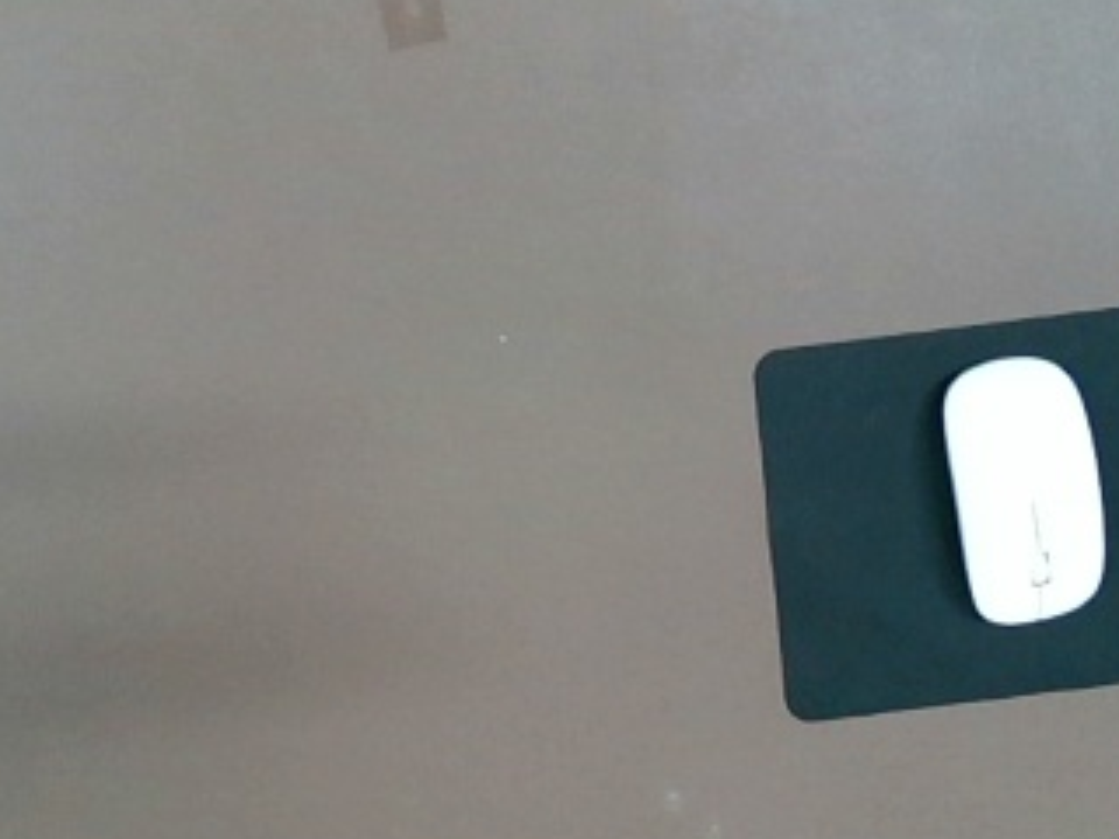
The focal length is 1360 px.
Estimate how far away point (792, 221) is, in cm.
54.9
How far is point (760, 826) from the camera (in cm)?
59.1
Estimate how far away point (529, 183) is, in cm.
54.7
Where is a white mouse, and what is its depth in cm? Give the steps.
Position in the image: (1022, 442)
Endpoints: (1006, 358), (1047, 617)
Size in the image = sqrt((1047 - 1006)**2 + (617 - 358)**2) = 262 px
Actual size ~ 10.9 cm
Distance = focal length * actual size / size in the image = 1360 * 10.9 / 262 = 56.6 cm
